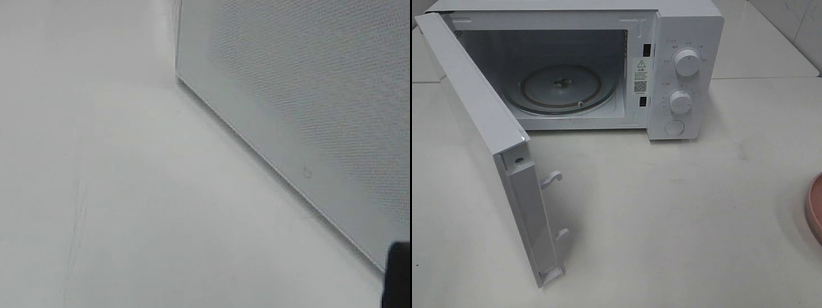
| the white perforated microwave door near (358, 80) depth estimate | 0.342 m |
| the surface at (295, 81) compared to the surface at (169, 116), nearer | the surface at (295, 81) |
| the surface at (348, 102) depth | 0.356 m |
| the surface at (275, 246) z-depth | 0.419 m |
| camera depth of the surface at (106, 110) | 0.509 m |
